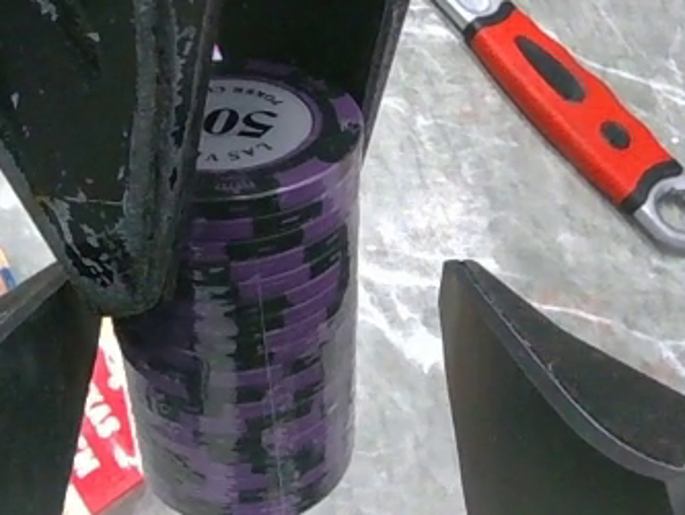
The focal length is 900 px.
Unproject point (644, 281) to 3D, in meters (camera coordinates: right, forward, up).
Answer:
(0.123, 0.374, -0.009)

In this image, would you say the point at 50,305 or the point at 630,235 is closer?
the point at 50,305

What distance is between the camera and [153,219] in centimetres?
10.6

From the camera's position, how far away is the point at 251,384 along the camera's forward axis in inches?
5.18

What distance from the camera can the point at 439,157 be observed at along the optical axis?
1.249 ft

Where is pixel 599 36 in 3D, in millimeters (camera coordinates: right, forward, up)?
(121, 420, 105)

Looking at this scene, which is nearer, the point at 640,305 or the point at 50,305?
the point at 50,305

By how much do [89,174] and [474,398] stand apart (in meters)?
0.058

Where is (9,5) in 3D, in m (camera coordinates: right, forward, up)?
(-0.038, 0.098, 0.029)

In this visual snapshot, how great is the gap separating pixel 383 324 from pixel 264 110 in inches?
8.96

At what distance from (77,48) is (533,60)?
31.9 centimetres

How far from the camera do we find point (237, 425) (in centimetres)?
13.6

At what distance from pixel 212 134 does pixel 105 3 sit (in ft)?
0.109

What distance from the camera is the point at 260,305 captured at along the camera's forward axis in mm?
122

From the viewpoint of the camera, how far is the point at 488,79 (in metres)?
0.400

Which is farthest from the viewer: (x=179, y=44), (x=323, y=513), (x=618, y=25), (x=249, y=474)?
(x=618, y=25)

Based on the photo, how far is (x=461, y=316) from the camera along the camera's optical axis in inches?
5.17

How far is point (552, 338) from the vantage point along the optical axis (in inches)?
4.30

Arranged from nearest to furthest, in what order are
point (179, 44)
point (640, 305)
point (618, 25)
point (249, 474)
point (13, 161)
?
point (179, 44)
point (13, 161)
point (249, 474)
point (640, 305)
point (618, 25)

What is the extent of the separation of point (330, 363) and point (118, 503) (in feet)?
0.604

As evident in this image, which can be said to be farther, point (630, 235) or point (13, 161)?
point (630, 235)

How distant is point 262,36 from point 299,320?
0.044 metres

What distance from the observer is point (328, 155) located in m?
0.119
